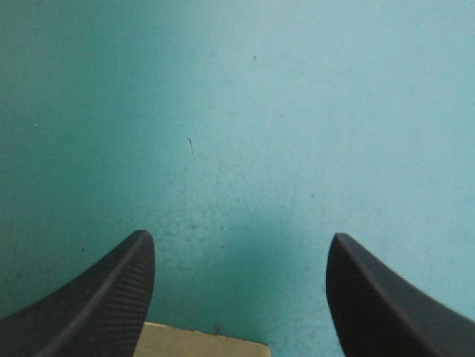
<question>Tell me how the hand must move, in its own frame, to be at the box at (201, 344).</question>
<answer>Left: 27 mm / down: 147 mm / forward: 102 mm</answer>
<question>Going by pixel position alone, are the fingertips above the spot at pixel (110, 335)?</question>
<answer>Yes</answer>
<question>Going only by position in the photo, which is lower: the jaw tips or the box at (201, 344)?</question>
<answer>The box at (201, 344)</answer>
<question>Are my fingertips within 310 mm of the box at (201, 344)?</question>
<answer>Yes</answer>
